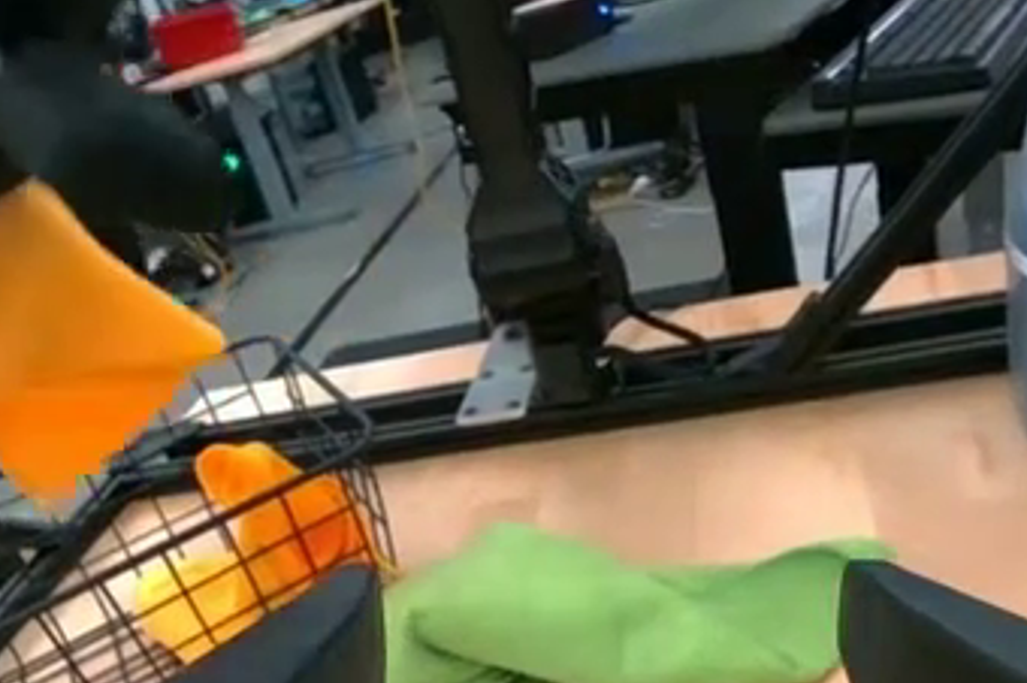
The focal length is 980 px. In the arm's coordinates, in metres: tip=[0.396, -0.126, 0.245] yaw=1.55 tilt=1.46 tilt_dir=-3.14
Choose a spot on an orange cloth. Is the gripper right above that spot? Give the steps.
Orange cloth: at (246, 536)
Where the gripper would land: below the image
Error right in the image ≈ -0.180 m
Error up in the image ≈ 0.314 m
Image right, in the arm's axes = (cos(yaw), sin(yaw)) = (cos(1.55), sin(1.55)) = (0.021, 1.000)
Image up, in the arm's axes = (-sin(yaw), cos(yaw)) = (-1.000, 0.021)
Move = error right · image right + error up · image up = -0.180 · (0.021, 1.000) + 0.314 · (-1.000, 0.021) = (-0.318, -0.173) m
Target = tip + move = (0.396, -0.126) + (-0.318, -0.173) = (0.078, -0.299) m
Distance to move = √((-0.318)² + (-0.173)²) = 0.362 m
Lined up (within 0.02 m)? 0.362 ≥ 0.02, so no
